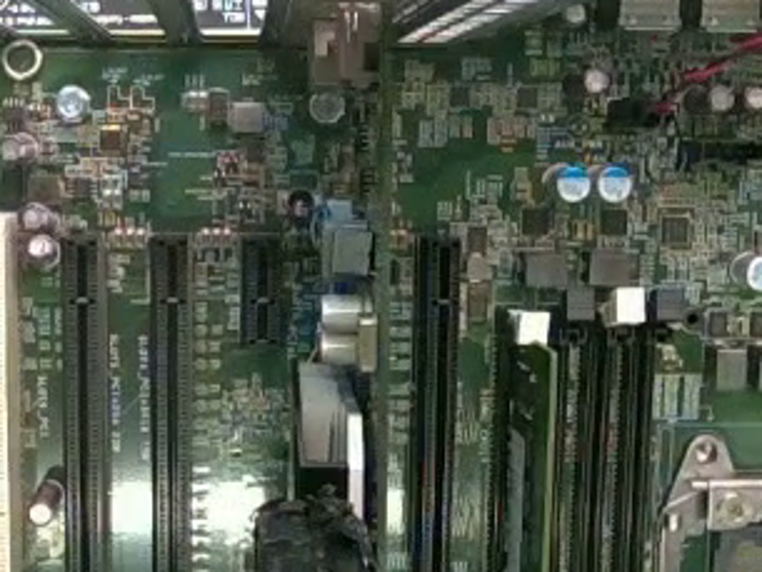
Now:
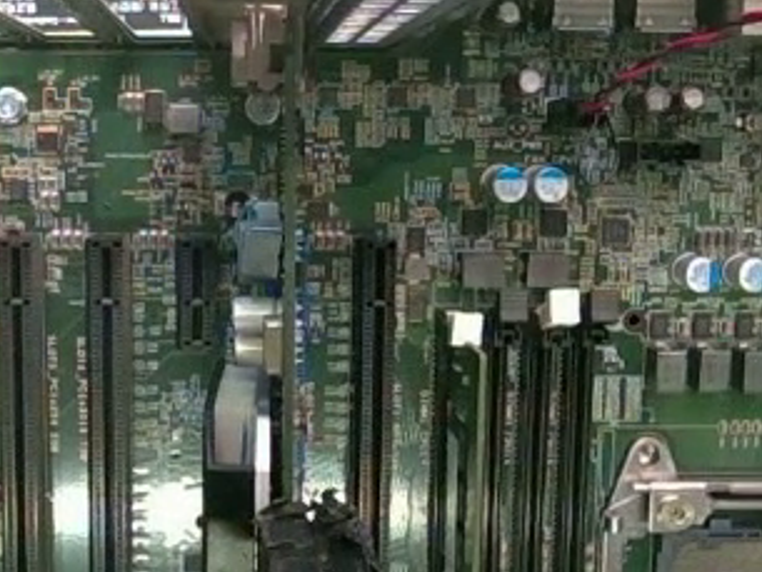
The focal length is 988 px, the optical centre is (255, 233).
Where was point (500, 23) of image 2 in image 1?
[565, 23]
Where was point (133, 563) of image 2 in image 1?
[193, 561]
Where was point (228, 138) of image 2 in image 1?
[291, 137]
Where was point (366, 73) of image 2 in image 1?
[429, 72]
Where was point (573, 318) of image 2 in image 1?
[638, 317]
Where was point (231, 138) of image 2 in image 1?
[294, 137]
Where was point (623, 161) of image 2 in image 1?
[687, 160]
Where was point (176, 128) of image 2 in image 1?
[239, 127]
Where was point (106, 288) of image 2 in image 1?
[171, 287]
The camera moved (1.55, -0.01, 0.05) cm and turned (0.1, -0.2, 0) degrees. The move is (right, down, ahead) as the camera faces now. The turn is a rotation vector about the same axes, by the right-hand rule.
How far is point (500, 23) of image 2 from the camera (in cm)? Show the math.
Same point in image 1: (565, 23)
Lens distortion: small
Corrected for the turn = (565, 23) rotated by (-0.1, 0.2, 0) degrees = (569, 25)
Shift in x = 569 - 500 = 69 px
Pixels from centre = 569 - 255 = 314 px
Depth = (focal length * move right - pixels from centre * move ahead) / shift = (988 * 1.55 - 314 * 0.05) / 69 = (1531.4 - 15.7) / 69 = 1515.7 / 69 = 22.0 cm
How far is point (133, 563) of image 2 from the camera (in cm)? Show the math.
Same point in image 1: (193, 561)
Lens distortion: small
Corrected for the turn = (193, 561) rotated by (-0.1, 0.2, 0) degrees = (196, 563)
Shift in x = 196 - 133 = 63 px
Pixels from centre = 196 - 255 = -59 px
Depth = (focal length * move right - pixels from centre * move ahead) / shift = (988 * 1.55 - (-59) * 0.05) / 63 = (1531.4 - (-2.95)) / 63 = 1534.35 / 63 = 24.4 cm
